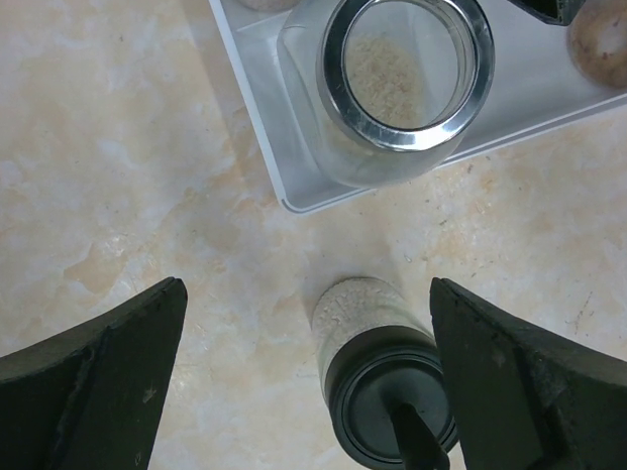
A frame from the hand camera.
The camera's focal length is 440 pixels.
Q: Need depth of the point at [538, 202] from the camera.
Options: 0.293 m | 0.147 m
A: 0.293 m
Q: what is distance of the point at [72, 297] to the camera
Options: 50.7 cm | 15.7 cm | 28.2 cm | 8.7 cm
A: 28.2 cm
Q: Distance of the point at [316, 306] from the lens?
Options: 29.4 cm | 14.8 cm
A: 29.4 cm
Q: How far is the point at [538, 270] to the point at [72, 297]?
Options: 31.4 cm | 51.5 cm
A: 31.4 cm
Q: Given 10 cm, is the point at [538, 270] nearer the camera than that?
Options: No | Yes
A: No
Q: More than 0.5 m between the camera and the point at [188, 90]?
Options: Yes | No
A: No
